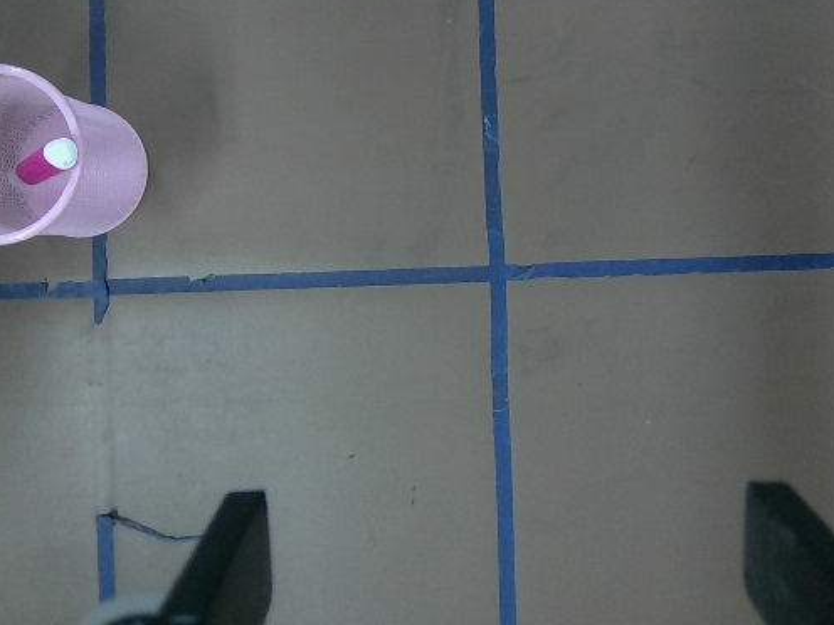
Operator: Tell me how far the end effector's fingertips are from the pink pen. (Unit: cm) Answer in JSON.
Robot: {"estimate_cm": 30.2}
